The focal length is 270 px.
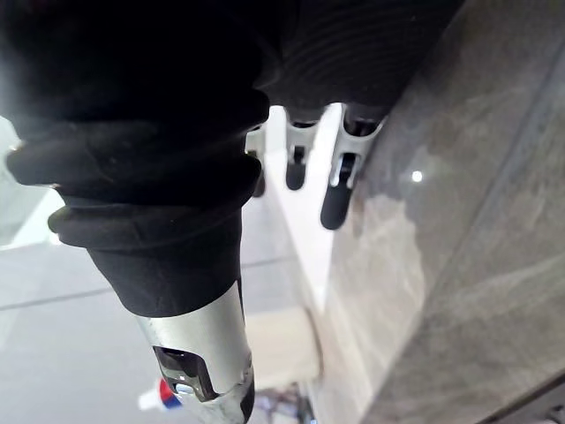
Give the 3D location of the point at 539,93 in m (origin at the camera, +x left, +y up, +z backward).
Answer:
(-0.066, 0.032, -0.065)

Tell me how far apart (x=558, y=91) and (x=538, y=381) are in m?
0.212

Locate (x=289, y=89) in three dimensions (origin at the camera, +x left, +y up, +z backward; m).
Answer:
(-0.004, 0.039, -0.078)

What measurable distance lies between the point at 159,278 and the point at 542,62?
4.11 inches

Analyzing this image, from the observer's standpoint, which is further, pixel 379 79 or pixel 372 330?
pixel 372 330

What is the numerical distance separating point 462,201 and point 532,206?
0.019m

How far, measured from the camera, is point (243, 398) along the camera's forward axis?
9.2cm

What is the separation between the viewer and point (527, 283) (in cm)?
10.1

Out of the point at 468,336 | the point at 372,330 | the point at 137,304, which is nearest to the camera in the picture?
the point at 137,304

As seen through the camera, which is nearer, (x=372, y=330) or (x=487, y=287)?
(x=487, y=287)

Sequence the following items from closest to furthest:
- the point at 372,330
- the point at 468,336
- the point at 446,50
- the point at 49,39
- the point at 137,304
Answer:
the point at 49,39 → the point at 137,304 → the point at 446,50 → the point at 468,336 → the point at 372,330

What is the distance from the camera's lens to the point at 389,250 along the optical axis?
0.139 m

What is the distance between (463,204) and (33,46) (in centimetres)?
11.5

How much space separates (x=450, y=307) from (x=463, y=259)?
2.9cm

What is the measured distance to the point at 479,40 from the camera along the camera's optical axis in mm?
76

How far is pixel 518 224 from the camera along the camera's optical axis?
88 millimetres

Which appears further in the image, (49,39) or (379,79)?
(379,79)

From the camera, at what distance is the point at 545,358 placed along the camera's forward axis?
153mm

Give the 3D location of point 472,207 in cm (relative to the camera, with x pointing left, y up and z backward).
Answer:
(-6.6, 0.5, -8.9)

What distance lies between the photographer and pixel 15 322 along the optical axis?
0.733m

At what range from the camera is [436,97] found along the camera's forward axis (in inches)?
3.73

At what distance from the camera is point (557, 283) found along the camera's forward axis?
10.1 centimetres

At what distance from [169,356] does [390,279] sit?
10.9cm
